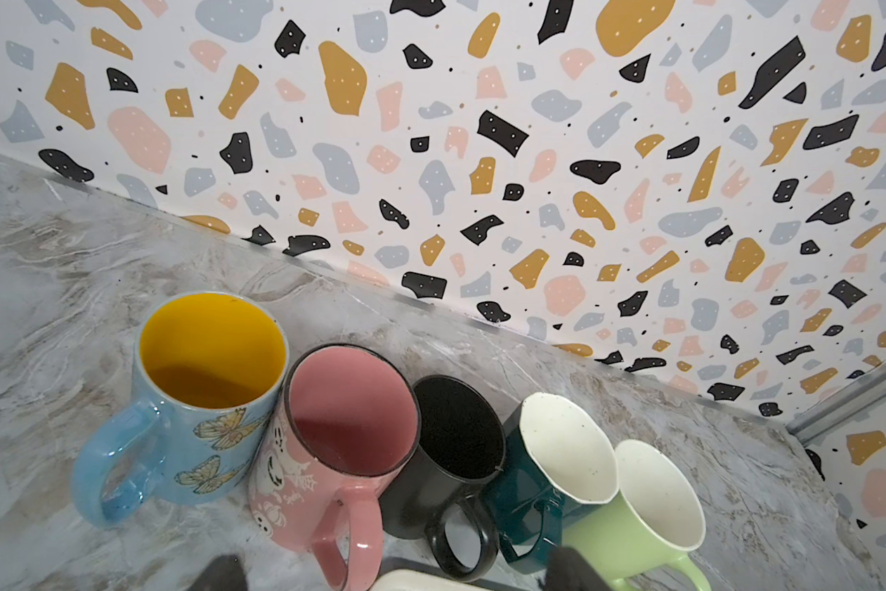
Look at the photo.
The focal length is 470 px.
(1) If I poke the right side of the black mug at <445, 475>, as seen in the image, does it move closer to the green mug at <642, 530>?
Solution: no
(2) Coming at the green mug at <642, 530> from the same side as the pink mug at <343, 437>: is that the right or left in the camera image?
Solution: left
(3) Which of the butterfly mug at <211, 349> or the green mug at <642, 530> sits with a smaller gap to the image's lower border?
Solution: the green mug
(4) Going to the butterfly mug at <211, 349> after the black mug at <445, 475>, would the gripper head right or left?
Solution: left
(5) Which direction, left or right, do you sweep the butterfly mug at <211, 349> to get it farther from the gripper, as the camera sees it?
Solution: left
